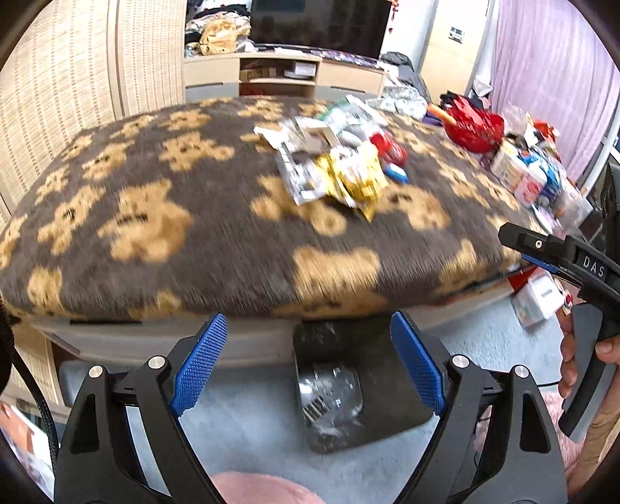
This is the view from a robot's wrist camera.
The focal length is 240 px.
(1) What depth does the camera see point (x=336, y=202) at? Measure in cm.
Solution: 26.5 cm.
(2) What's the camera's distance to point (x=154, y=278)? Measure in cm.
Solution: Depth: 17.1 cm.
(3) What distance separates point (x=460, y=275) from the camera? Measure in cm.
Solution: Point (x=460, y=275) sits about 25.8 cm away.
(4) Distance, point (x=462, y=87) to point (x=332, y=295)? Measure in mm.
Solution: Roughly 2151 mm.
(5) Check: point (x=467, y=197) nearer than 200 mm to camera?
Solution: nope
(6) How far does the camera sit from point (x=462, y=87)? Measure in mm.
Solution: Point (x=462, y=87) sits about 1322 mm away.
